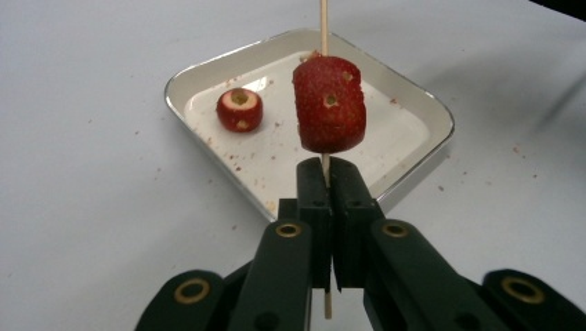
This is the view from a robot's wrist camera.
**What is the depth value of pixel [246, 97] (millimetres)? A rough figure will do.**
190 mm

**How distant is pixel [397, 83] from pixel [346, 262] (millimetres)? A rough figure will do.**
184 mm

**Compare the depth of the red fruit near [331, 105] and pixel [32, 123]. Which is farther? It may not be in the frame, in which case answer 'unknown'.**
pixel [32, 123]

